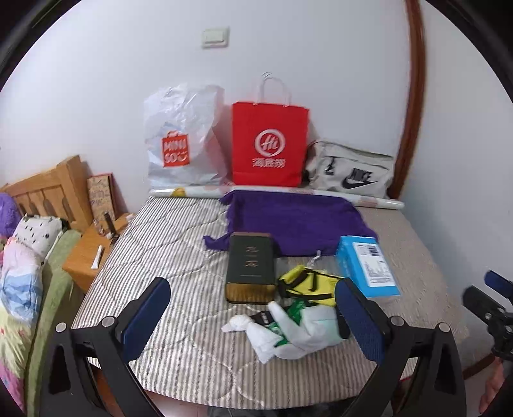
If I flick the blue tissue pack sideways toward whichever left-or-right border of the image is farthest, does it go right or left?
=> left
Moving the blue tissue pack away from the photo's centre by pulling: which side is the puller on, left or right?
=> right
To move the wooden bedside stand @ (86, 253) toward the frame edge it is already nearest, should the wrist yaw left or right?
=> right
